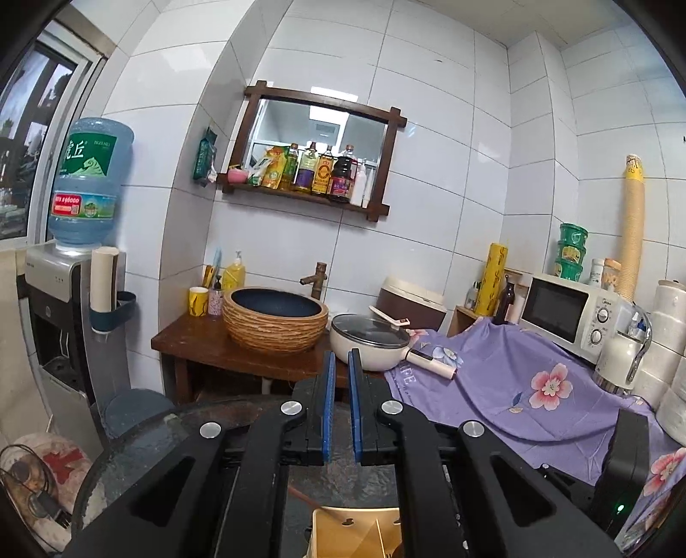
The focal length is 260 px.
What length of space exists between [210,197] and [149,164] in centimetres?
38.4

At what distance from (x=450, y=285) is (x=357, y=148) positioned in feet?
2.730

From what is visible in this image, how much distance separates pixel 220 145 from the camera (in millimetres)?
924

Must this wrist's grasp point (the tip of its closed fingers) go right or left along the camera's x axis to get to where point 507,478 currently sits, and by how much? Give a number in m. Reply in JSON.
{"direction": "right", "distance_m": 0.043}

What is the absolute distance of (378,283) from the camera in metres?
1.243

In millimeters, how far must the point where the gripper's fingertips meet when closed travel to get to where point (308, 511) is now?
371

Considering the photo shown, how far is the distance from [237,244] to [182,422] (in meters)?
0.856

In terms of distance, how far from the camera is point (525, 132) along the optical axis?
1.043m

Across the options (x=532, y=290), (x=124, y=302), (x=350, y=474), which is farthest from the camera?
(x=532, y=290)

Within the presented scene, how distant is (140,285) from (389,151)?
116.7cm

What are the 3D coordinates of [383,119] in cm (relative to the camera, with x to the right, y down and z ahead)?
(19.3, -79.6, 104.4)

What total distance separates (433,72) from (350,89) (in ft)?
1.737

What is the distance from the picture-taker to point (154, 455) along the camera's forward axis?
0.999ft

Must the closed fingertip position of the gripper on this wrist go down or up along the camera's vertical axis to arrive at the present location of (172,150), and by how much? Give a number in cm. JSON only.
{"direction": "up", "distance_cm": 47.9}

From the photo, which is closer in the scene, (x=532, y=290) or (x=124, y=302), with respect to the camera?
(x=124, y=302)

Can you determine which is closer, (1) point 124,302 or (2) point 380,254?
(1) point 124,302

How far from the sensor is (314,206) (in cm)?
113.1

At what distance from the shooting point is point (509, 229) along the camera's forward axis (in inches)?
47.53

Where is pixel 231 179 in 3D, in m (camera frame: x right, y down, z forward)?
(-0.465, -0.456, 0.963)

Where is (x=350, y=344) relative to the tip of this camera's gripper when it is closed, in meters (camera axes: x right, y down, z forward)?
(0.025, 0.138, 0.683)

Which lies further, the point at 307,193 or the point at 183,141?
the point at 307,193

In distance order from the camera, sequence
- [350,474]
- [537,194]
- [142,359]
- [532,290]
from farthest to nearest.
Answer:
[537,194] → [532,290] → [142,359] → [350,474]

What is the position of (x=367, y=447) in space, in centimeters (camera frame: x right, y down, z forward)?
(0.7, 4.5, 6.4)

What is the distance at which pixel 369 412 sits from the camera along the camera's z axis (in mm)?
78

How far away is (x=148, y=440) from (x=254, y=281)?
88.8cm

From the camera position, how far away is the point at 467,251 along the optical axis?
127.7 centimetres

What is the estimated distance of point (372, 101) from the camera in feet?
3.450
